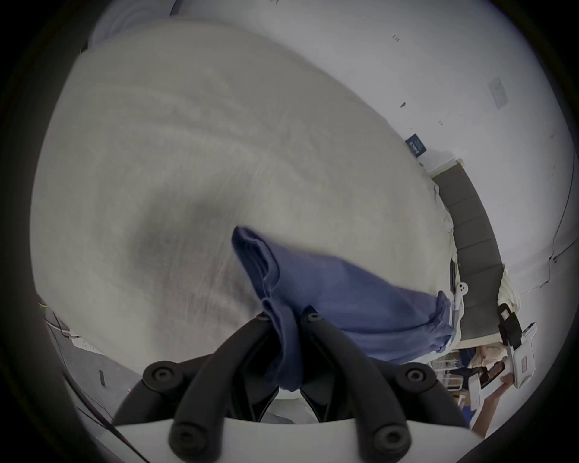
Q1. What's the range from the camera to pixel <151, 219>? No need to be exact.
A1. 11 centimeters

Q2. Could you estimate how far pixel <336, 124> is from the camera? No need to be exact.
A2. 33 centimeters

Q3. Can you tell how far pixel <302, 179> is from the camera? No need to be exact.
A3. 21 centimeters

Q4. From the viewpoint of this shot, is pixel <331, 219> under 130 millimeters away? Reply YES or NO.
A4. NO

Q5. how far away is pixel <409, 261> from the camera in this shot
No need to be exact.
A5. 32 centimeters

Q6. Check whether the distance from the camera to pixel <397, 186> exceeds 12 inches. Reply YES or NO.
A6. YES

